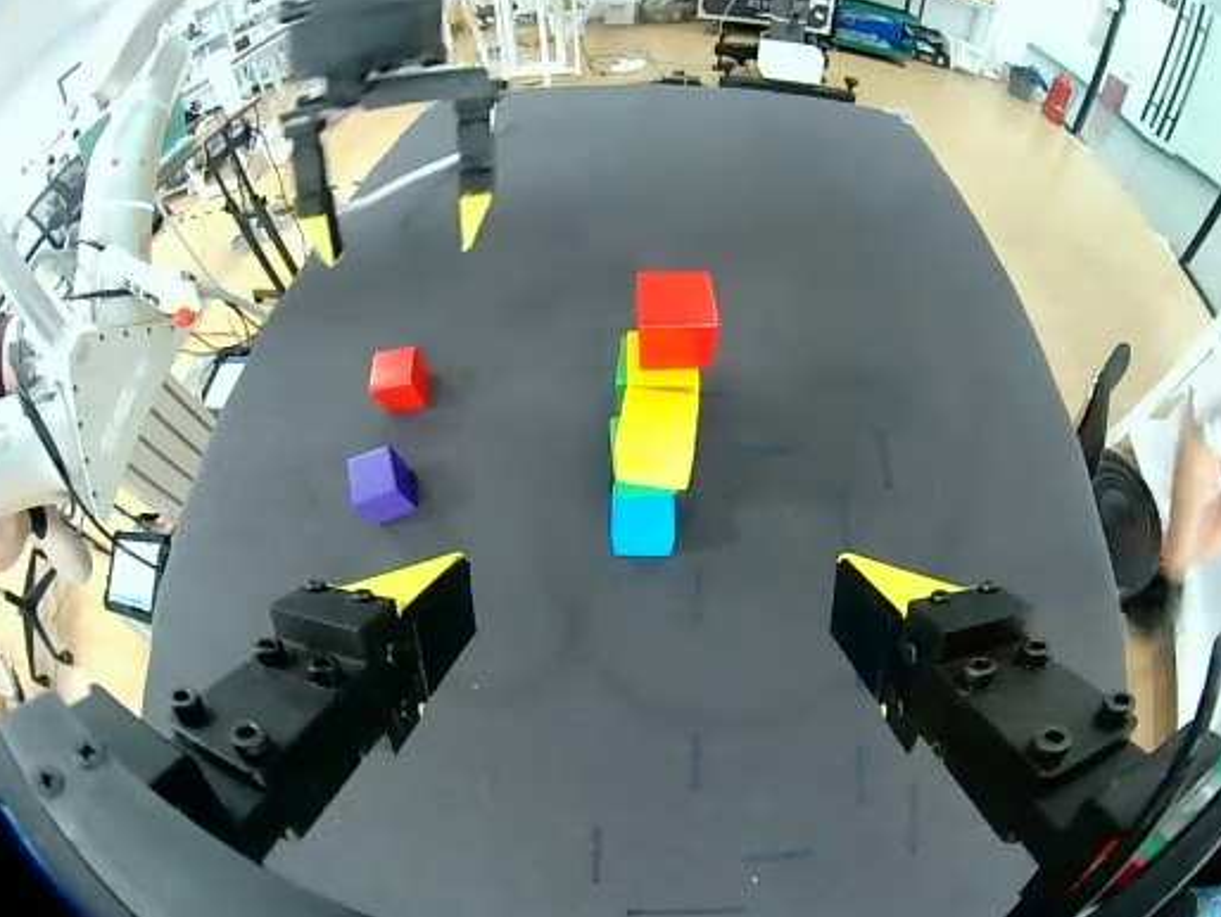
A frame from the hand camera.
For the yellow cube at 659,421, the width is 0.029 m.
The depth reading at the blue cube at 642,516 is 0.234 m.
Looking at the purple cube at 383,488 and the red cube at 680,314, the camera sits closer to the red cube.
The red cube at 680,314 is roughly 0.031 m across.
